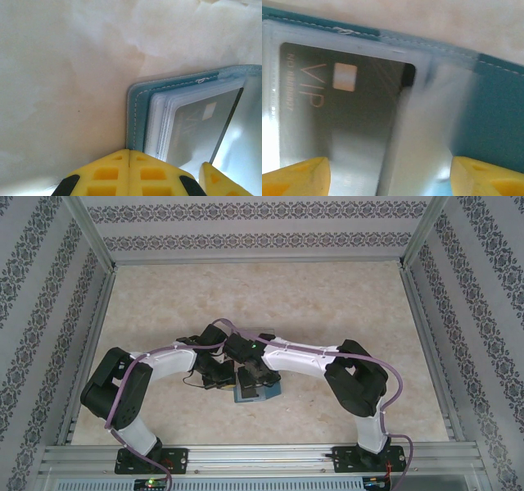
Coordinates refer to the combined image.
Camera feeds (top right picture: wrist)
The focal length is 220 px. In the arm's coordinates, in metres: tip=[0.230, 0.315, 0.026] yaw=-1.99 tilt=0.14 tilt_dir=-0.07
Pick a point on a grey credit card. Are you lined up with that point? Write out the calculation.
Grey credit card: pixel (338, 116)
Where the gripper would land: (390, 156)
Error right in the picture ~ -0.023 m
Error up in the picture ~ 0.020 m
Picture right, in the arm's axes = (cos(yaw), sin(yaw)) = (cos(-1.99), sin(-1.99)) = (-0.407, -0.913)
Picture up, in the arm's axes = (-sin(yaw), cos(yaw)) = (0.913, -0.407)
Move = error right * picture right + error up * picture up = -0.023 * (-0.407, -0.913) + 0.020 * (0.913, -0.407) = (0.028, 0.013) m
Target = tip + move = (0.230, 0.315) + (0.028, 0.013) = (0.258, 0.328) m
Distance to move = sqrt(0.028**2 + 0.013**2) = 0.031 m
Lined up (within 0.02 m)? 0.031 >= 0.02, so no
